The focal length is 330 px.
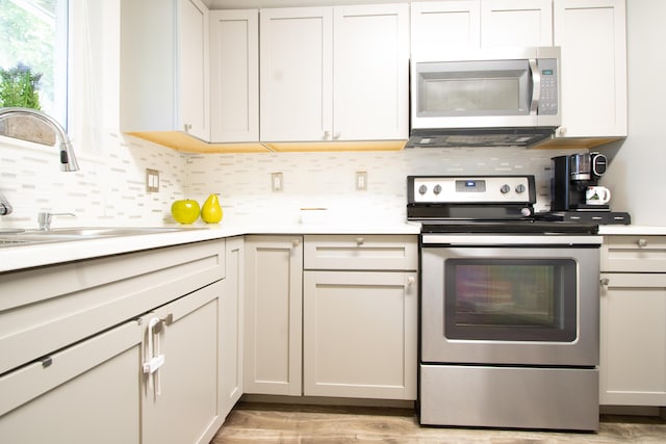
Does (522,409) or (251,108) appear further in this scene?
(251,108)

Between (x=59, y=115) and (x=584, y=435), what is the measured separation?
277 cm

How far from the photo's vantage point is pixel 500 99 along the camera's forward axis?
179 centimetres

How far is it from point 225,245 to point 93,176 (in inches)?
26.8

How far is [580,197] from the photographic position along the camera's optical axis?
1893 mm

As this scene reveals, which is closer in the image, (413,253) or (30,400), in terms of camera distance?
(30,400)

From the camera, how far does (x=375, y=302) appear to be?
5.30 feet

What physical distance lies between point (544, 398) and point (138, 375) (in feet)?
5.54

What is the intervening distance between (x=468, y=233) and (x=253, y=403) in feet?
4.70

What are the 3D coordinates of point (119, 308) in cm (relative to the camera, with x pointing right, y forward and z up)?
(-53, 81, -21)

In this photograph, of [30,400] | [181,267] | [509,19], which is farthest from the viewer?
[509,19]

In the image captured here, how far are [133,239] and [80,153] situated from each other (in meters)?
0.92

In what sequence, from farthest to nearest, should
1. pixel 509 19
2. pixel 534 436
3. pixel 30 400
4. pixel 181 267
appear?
pixel 509 19
pixel 534 436
pixel 181 267
pixel 30 400

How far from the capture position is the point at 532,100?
174 cm

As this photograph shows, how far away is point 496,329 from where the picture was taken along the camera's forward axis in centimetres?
155

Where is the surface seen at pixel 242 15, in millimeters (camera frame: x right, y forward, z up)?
(-521, 1889, 1199)

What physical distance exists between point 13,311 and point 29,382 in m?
0.14

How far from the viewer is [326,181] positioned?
2.21 metres

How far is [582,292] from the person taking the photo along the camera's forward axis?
4.99ft

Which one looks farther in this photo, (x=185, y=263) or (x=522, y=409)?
(x=522, y=409)

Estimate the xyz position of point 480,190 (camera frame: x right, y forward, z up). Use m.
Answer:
(0.93, 2.05, 0.20)

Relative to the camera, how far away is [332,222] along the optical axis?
218cm

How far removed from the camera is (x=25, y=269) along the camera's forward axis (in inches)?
22.9
